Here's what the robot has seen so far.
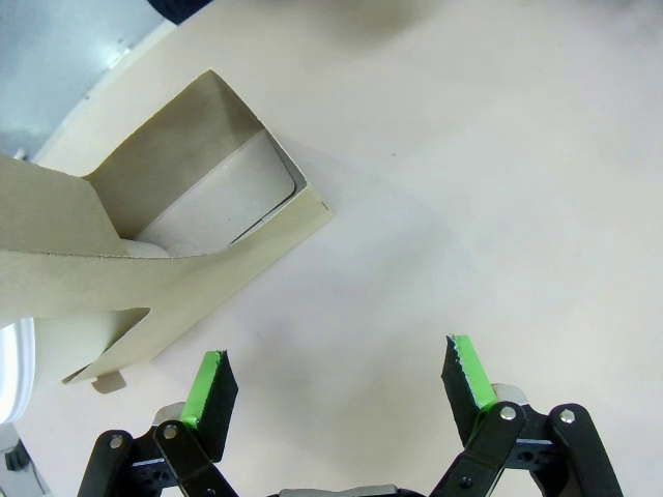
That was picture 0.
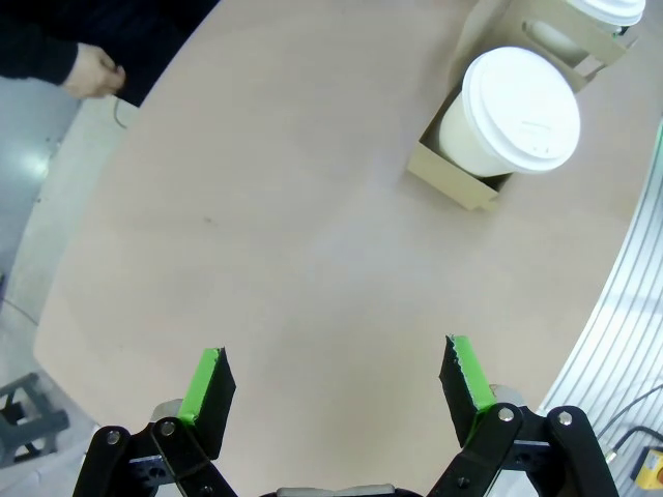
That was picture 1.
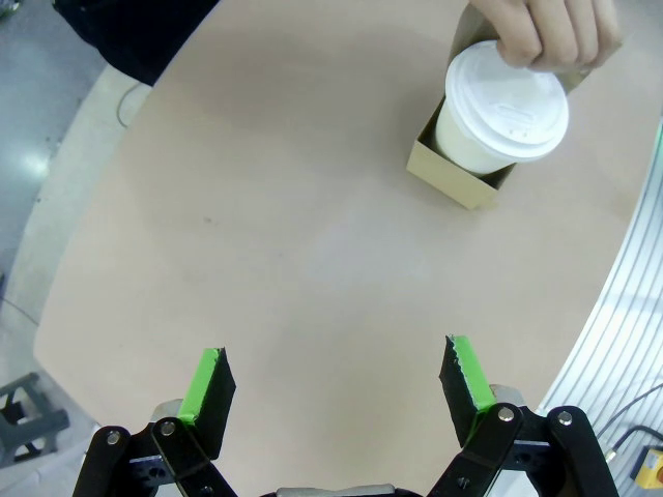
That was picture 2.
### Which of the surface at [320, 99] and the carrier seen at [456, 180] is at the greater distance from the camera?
the surface at [320, 99]

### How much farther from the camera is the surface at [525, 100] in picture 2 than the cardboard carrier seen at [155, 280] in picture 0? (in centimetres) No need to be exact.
6 cm

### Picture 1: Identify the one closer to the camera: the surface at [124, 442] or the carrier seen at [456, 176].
the surface at [124, 442]

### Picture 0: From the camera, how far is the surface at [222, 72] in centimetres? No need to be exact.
27 cm

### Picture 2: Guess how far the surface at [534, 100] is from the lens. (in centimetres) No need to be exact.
21 cm

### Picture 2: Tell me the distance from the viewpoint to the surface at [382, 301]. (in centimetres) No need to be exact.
39 cm

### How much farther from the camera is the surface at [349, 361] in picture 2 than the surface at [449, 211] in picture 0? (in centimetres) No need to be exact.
15 cm

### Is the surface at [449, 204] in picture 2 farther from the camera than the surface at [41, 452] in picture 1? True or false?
false

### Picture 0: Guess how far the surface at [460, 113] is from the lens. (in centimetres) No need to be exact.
24 cm

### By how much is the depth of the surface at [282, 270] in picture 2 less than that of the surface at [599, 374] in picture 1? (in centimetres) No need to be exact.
10 cm

